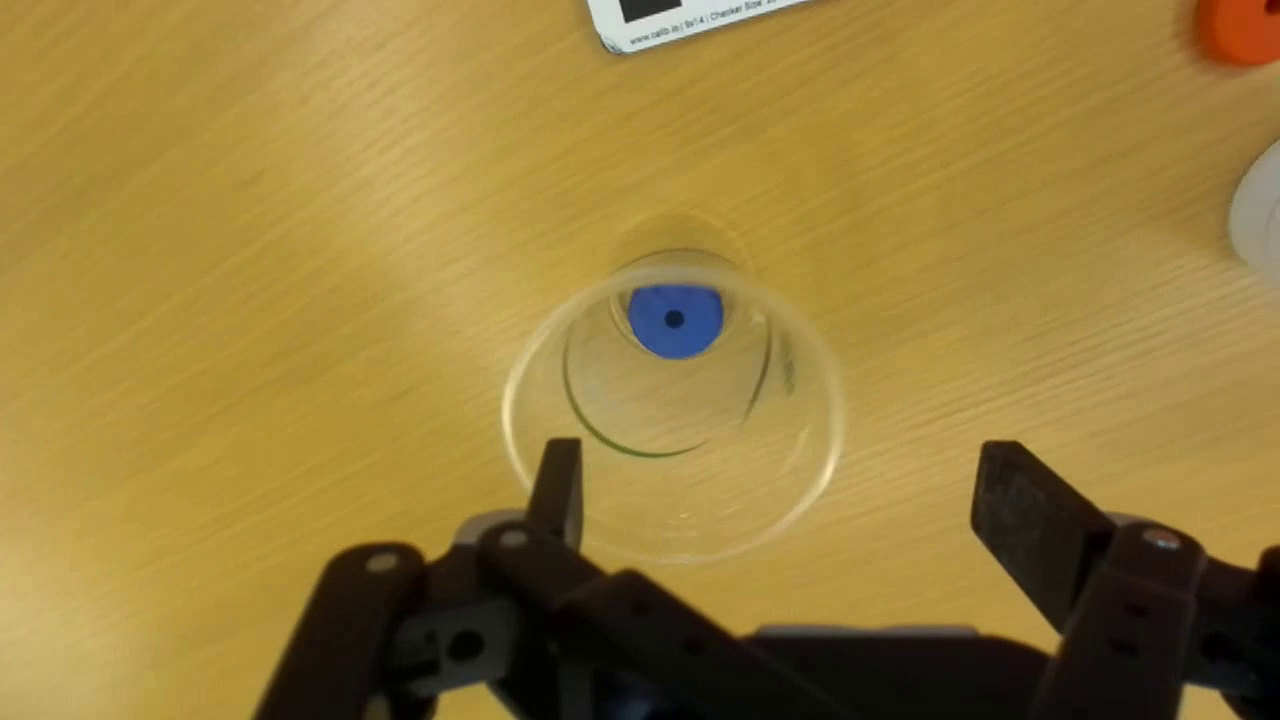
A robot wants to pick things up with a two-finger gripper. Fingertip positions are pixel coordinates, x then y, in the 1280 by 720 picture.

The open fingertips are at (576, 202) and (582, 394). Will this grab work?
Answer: No

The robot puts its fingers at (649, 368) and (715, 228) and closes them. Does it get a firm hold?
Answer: Yes

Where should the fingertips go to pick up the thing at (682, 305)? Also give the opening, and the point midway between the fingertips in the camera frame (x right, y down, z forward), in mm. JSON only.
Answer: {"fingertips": [[626, 355], [689, 225]], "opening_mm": 63, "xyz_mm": [6, -29, 298]}

